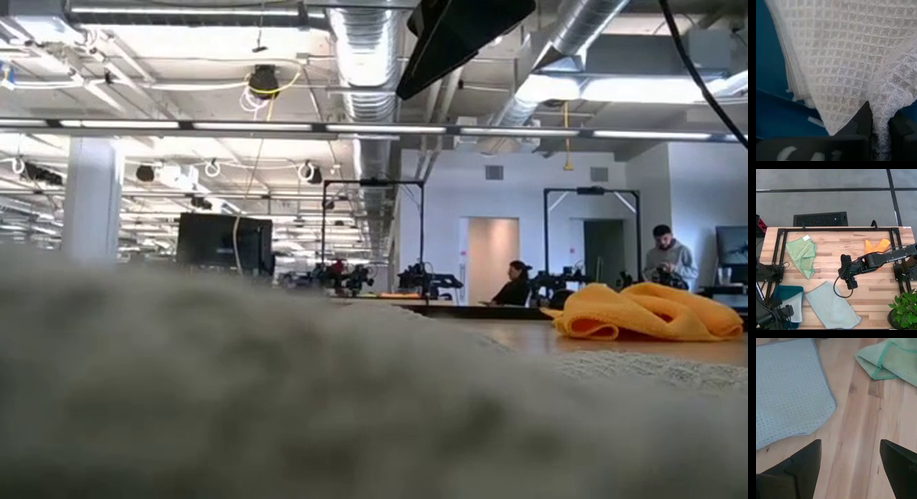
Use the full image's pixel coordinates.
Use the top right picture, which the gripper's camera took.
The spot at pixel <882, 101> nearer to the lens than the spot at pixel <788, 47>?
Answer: Yes.
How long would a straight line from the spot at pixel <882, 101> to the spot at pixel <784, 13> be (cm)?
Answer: About 12.6 cm.
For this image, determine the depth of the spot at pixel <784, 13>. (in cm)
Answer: About 14.8 cm.
